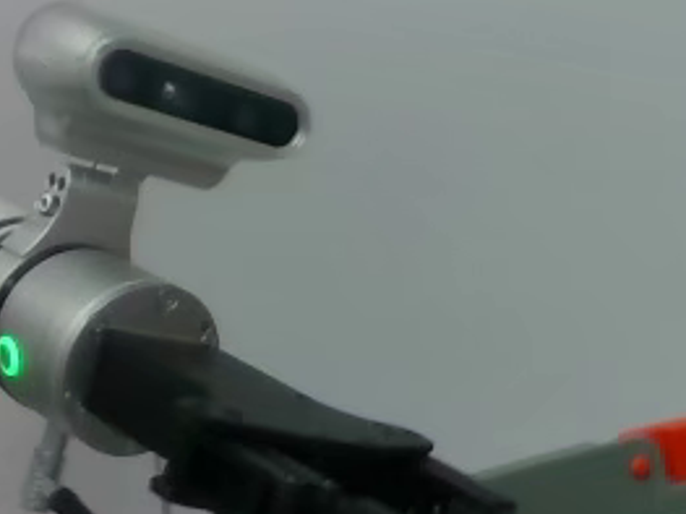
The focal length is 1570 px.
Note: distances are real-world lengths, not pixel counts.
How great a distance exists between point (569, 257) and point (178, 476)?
41.9 cm

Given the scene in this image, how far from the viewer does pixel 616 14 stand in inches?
32.04

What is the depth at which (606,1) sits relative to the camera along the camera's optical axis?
81.2cm

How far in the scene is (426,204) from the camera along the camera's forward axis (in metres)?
0.82

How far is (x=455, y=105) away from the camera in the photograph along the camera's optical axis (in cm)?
81.5

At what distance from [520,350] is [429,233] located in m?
0.08

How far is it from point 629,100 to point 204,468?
0.44 meters

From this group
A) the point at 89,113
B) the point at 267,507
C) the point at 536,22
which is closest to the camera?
the point at 267,507

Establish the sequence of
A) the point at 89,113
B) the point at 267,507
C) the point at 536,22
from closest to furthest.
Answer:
1. the point at 267,507
2. the point at 89,113
3. the point at 536,22

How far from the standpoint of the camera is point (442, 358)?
846mm

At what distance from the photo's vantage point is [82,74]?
49.6cm

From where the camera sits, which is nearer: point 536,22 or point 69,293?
point 69,293

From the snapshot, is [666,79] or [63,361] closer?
[63,361]

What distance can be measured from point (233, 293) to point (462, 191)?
0.426 ft

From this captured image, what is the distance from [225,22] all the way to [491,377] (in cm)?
23.6

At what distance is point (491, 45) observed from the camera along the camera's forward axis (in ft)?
2.66

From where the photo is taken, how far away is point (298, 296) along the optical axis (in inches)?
32.60

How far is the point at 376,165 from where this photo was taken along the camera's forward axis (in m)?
0.82

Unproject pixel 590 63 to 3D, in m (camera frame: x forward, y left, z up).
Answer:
(0.818, -0.129, 0.101)

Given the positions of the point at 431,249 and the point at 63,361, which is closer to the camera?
the point at 63,361

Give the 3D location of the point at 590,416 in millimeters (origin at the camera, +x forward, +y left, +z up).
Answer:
(865, -136, -88)

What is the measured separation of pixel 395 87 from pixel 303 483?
0.40 meters

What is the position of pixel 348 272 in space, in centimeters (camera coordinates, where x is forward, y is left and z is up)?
(82.8, -0.3, -0.8)
